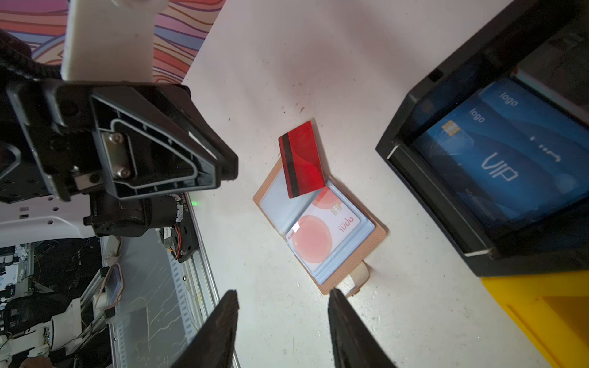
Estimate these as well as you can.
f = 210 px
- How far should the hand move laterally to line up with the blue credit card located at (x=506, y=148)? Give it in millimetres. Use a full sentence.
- Relative to the jaws, the side-to-side position of the blue credit card located at (x=506, y=148) is 168 mm right.
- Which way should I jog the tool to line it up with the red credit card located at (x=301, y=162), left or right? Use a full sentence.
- To center on the red credit card located at (x=301, y=162), the arm must translate right.
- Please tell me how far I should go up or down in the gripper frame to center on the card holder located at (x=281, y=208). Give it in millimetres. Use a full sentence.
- For the arm to point straight at the card holder located at (x=281, y=208), its up/down shift in the tool frame is 69 mm down.
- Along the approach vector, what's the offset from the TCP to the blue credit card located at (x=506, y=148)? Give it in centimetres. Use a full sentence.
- Along where the gripper points, the separation between its tips and the blue credit card located at (x=506, y=148) is 8.4 cm.
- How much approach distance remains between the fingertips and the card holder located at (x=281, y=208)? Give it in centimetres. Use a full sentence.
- The gripper's remaining advance to be level with the card holder located at (x=281, y=208) is 17.6 cm.
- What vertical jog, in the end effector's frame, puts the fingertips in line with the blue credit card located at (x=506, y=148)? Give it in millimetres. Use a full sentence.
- The up/down move of the end effector in its own frame that lines it up with the blue credit card located at (x=506, y=148) is 40 mm up.
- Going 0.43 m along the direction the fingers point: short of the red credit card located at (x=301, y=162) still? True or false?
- false
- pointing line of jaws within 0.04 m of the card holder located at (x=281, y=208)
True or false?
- false
